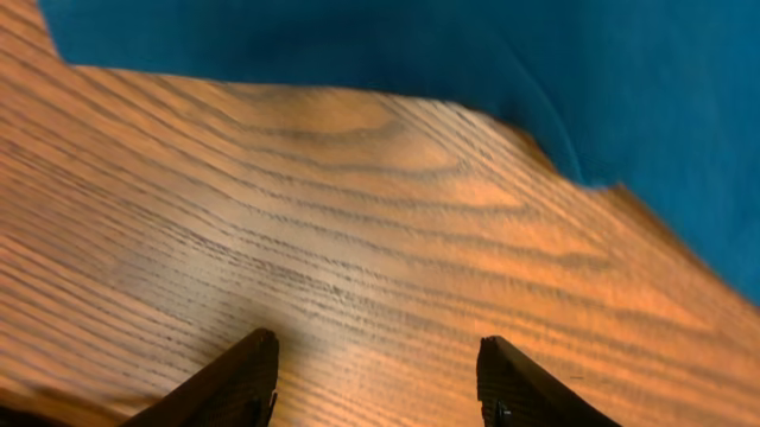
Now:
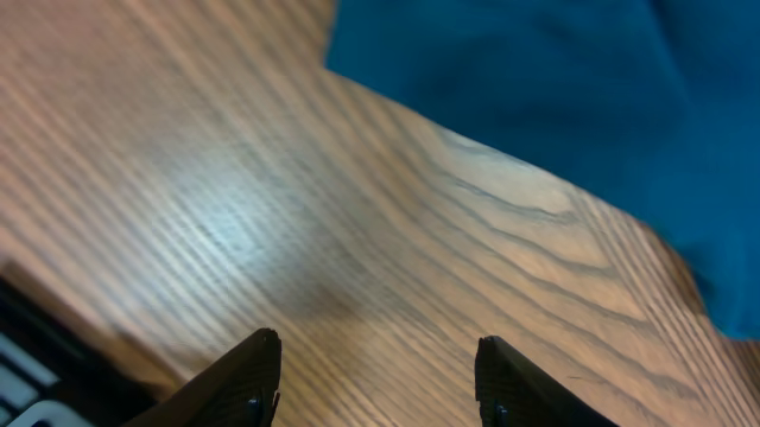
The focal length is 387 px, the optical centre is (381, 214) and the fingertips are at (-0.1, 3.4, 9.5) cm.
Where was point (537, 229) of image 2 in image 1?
[368, 150]
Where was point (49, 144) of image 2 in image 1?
out of view
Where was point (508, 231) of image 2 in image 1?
[342, 164]
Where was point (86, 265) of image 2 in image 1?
out of view
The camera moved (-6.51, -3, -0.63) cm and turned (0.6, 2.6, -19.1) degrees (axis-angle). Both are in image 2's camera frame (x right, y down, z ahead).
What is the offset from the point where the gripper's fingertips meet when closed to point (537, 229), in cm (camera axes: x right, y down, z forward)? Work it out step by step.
Same point in image 1: (368, 150)
Lens distortion: small
Without the rotation = (368, 150) rotated by (-0.6, -2.6, 19.1) degrees = (372, 150)
Shift in x = 372 − 537 = -165 px
Pixels from centre = 372 − 381 = -9 px
Depth = (focal length × move right − pixels from centre × move ahead) ÷ shift = (387 × (-6.51) − (-9) × (-0.63)) ÷ (-165) = (-2519.37 − 5.67) ÷ (-165) = -2525.04 ÷ (-165) = 15.3 cm
Right of the camera = (x − centre x) × depth ÷ focal length = (537 − 381) × 15.3 ÷ 387 = 6.2 cm
Down from the camera = (y − centre y) × depth ÷ focal length = (229 − 214) × 15.3 ÷ 387 = 0.6 cm
Offset = (right, down, depth) − fingertips = (6.2, 0.6, 15.3) − (-0.1, 3.4, 9.5) = (6.3, -2.8, 5.8) cm
Between the fingers? no
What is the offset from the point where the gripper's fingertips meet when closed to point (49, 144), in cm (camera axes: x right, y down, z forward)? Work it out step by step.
Same point in image 1: out of view, so can't triangulate
Depth ≈ 14.6 cm
Right of the camera ≈ -12.7 cm
Down from the camera ≈ -2.7 cm
Offset = (right, down, depth) − fingertips = (-12.7, -2.7, 14.6) − (-0.1, 3.4, 9.5) = (-12.6, -6.1, 5.1) cm
Between the fingers? no
